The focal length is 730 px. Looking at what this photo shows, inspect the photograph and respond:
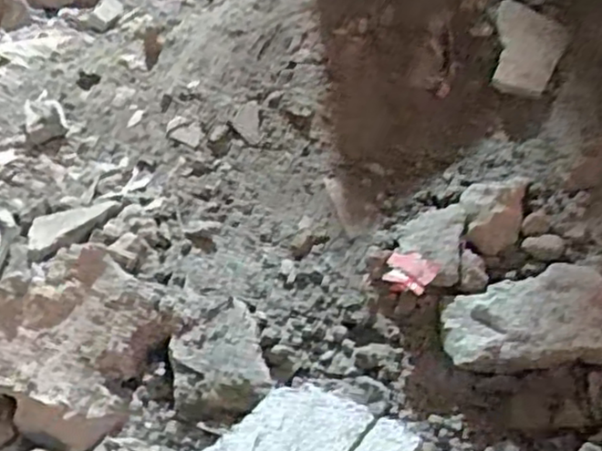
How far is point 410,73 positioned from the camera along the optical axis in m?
0.804

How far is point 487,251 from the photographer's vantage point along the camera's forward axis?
657 millimetres

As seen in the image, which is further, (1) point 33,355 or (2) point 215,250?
(2) point 215,250

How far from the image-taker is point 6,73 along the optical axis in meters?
1.073

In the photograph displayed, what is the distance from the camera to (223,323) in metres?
0.649

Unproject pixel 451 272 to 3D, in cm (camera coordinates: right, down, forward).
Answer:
(13.2, 4.2, 63.7)

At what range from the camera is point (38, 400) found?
0.574 meters

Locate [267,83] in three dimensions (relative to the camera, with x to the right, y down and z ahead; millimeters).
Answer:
(-39, -167, 854)

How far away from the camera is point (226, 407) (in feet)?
2.000

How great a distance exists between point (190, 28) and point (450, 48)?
43.2 cm

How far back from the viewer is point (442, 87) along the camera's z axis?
777 millimetres

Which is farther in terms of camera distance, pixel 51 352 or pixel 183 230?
pixel 183 230

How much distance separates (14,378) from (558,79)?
0.583 meters

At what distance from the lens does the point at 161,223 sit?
29.54 inches

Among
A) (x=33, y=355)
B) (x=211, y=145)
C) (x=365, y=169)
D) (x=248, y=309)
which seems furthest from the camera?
(x=211, y=145)

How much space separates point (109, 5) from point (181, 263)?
2.546 ft

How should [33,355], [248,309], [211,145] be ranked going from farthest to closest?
[211,145] → [248,309] → [33,355]

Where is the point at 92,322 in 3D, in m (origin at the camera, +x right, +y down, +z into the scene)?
(-0.182, 0.085, 0.638)

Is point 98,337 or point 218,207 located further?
point 218,207

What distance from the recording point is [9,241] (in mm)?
776

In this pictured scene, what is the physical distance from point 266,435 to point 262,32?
56.6 cm

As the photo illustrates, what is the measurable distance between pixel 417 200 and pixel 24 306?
378 mm

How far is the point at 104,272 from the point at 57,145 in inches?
11.99
